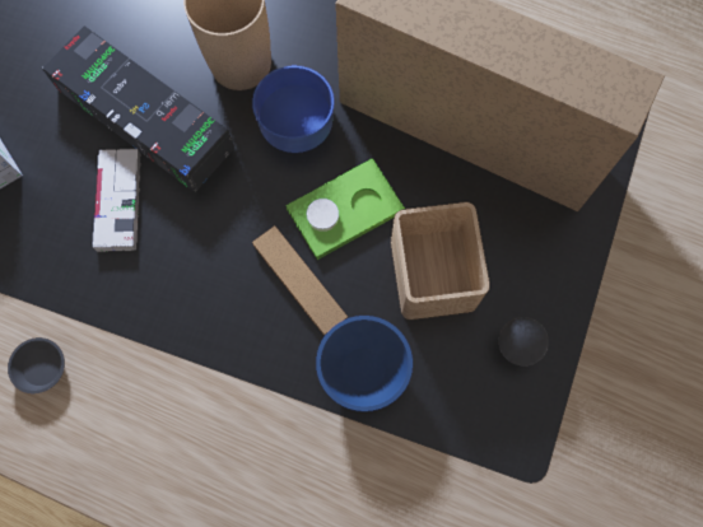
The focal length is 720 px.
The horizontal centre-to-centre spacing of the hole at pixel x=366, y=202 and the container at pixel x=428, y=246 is 9.1 centimetres.
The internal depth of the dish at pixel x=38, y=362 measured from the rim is 1.1 centimetres.
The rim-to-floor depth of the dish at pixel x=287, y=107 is 2.9 centimetres.
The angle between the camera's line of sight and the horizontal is 72°.
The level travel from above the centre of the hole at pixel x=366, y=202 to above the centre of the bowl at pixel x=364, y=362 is 15.8 centimetres.
